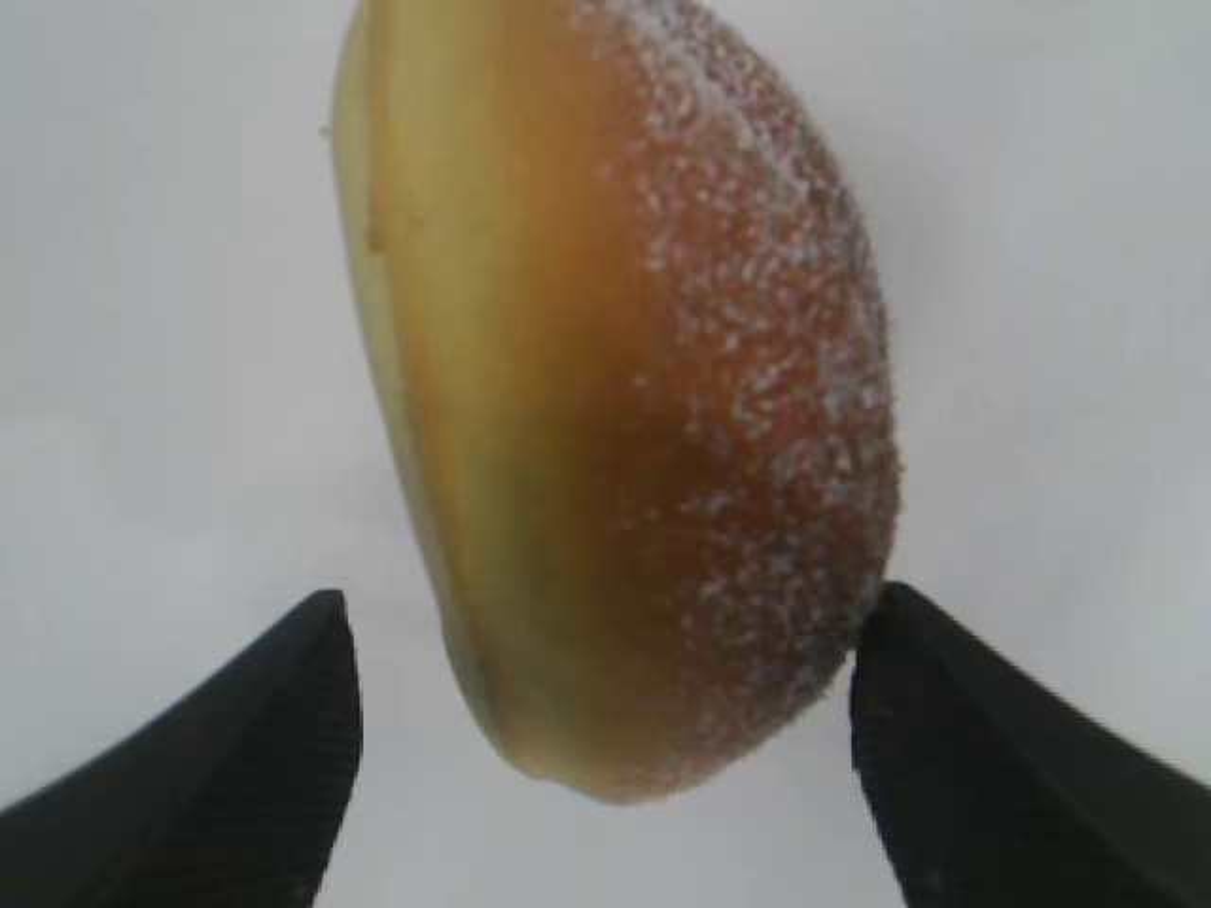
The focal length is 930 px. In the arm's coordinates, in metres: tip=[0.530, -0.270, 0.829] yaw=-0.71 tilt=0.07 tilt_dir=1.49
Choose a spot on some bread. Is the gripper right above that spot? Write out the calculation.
Bread: pixel (619, 301)
Where the gripper would land: (600, 614)
Error right in the image: about 0.002 m
Error up in the image: about 0.047 m
Image right, in the arm's axes = (cos(yaw), sin(yaw)) = (cos(-0.71), sin(-0.71)) = (0.758, -0.652)
Image up, in the arm's axes = (-sin(yaw), cos(yaw)) = (0.652, 0.758)
Move = error right * image right + error up * image up = 0.002 * (0.758, -0.652) + 0.047 * (0.652, 0.758) = (0.032, 0.034) m
Goal = tip + move = (0.530, -0.270) + (0.032, 0.034) = (0.562, -0.236) m
Distance to move = sqrt(0.032^2 + 0.034^2) = 0.047 m
Lined up (within 0.02 m)? 0.047 >= 0.02, so no
